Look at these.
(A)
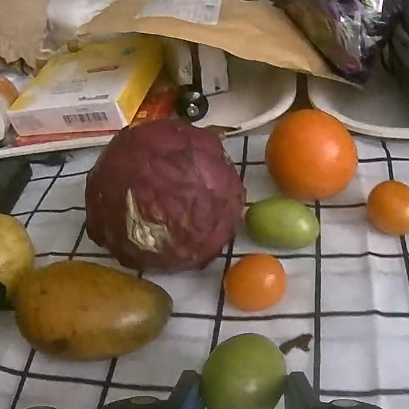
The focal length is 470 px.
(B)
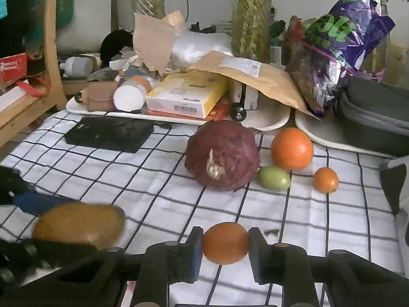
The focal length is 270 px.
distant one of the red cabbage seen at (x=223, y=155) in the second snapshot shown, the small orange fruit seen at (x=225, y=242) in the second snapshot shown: the red cabbage
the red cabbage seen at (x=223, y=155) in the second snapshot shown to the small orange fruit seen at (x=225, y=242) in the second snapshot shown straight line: 13 cm
